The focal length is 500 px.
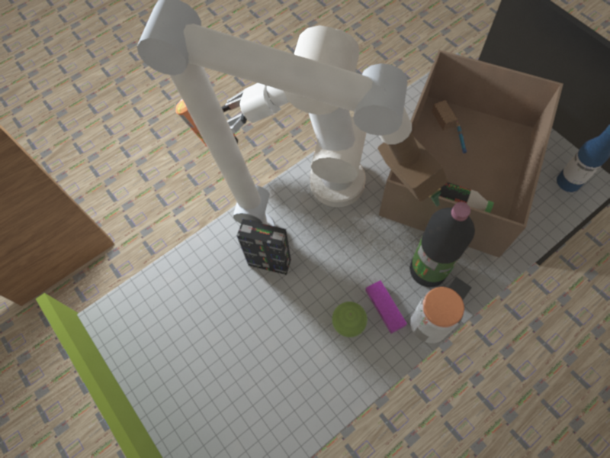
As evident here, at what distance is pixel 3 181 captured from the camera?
150.3 centimetres

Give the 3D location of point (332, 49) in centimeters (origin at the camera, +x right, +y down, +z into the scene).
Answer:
(4.8, -31.4, 87.3)

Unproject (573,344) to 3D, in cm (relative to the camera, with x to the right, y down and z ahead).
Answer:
(101.4, 43.7, 187.7)

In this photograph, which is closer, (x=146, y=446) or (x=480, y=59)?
(x=146, y=446)

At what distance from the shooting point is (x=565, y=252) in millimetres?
2032

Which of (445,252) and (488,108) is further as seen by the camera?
(488,108)

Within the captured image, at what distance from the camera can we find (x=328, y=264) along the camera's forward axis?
117.9 cm

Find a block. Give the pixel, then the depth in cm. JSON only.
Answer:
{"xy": [386, 307], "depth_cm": 110.8}

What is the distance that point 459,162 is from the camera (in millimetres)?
1280

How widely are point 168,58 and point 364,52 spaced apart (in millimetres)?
2044

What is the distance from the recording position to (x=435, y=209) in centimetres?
109.6

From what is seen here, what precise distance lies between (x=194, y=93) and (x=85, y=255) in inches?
60.47

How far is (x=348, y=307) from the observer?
106.4 centimetres

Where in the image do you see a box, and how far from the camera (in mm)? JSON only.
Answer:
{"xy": [264, 246], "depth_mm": 1034}

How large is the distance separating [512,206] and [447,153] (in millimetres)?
215

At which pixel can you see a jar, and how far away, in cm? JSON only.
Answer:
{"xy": [437, 314], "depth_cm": 96.8}

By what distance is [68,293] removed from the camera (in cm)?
203.2

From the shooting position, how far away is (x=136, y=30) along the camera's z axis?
8.645 ft

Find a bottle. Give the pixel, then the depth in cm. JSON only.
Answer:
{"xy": [442, 245], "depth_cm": 93.7}

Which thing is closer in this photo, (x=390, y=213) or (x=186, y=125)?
(x=390, y=213)

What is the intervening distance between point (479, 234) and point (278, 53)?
2.213 feet
